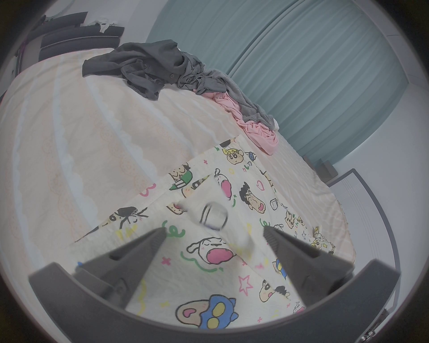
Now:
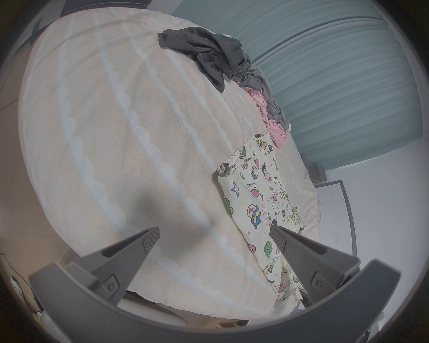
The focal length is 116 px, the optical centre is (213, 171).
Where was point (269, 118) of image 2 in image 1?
[245, 120]
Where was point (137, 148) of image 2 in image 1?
out of view
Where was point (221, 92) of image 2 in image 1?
[153, 99]
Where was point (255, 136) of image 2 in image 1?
[221, 145]
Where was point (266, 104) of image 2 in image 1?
[237, 106]
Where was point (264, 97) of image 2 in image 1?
[233, 98]
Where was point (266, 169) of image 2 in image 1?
[252, 192]
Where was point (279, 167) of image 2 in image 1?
[278, 180]
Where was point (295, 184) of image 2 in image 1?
[306, 194]
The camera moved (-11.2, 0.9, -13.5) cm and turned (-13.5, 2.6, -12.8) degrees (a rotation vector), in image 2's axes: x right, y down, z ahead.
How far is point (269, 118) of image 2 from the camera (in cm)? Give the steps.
In image 1: (245, 120)
Lens distortion: too large to triangulate
Estimated depth ~ 46.8 cm
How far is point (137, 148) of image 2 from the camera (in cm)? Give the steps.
In image 1: out of view, so can't triangulate
Estimated depth ~ 12.3 cm
